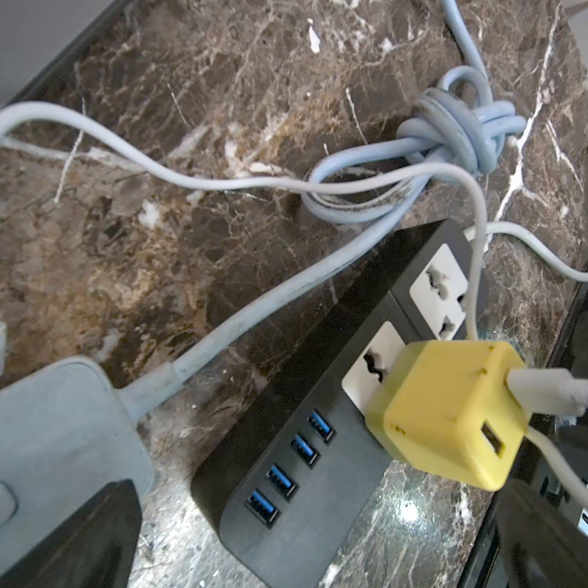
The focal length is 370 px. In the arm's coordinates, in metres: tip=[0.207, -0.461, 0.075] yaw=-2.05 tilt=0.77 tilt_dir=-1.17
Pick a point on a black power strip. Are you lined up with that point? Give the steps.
Black power strip: at (284, 484)
Spot straight below the gripper: (263, 464)
Offset right in the image: about 0.007 m
Offset up in the image: about -0.007 m
Image right, in the arm's axes = (cos(yaw), sin(yaw)) = (cos(-2.05), sin(-2.05)) = (-0.461, -0.887)
Image up, in the arm's axes = (-sin(yaw), cos(yaw)) = (0.887, -0.461)
Move = offset right * image right + offset up * image up = 0.007 * (-0.461, -0.887) + (-0.007) * (0.887, -0.461) = (-0.009, -0.003) m
Goal = tip + move = (0.207, -0.461) + (-0.009, -0.003) = (0.198, -0.464) m
Distance to move = sqrt((-0.009)^2 + (-0.003)^2) = 0.009 m
Lined up (within 0.02 m)? 0.009 < 0.02, so yes
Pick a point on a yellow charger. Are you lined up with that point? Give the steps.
Yellow charger: at (448, 420)
Spot straight below the gripper: (263, 464)
Offset right in the image: about 0.043 m
Offset up in the image: about 0.015 m
Image right, in the arm's axes = (cos(yaw), sin(yaw)) = (cos(-2.05), sin(-2.05)) = (-0.461, -0.887)
Image up, in the arm's axes = (-sin(yaw), cos(yaw)) = (0.887, -0.461)
Move = offset right * image right + offset up * image up = 0.043 * (-0.461, -0.887) + 0.015 * (0.887, -0.461) = (-0.007, -0.045) m
Goal = tip + move = (0.207, -0.461) + (-0.007, -0.045) = (0.200, -0.506) m
Distance to move = sqrt((-0.007)^2 + (-0.045)^2) = 0.046 m
Lined up (within 0.02 m)? 0.046 >= 0.02, so no
